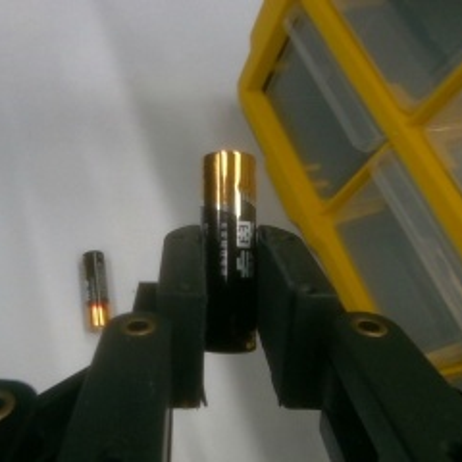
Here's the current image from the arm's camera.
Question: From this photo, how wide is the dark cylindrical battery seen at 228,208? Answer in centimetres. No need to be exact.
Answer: 1 cm

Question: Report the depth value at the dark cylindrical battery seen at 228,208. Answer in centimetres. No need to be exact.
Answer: 9 cm

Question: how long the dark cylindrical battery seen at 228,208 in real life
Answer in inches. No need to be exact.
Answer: 2 in

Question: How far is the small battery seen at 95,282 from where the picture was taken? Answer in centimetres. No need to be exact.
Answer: 25 cm

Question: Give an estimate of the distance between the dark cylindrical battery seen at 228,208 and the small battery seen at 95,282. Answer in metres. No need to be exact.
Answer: 0.18 m

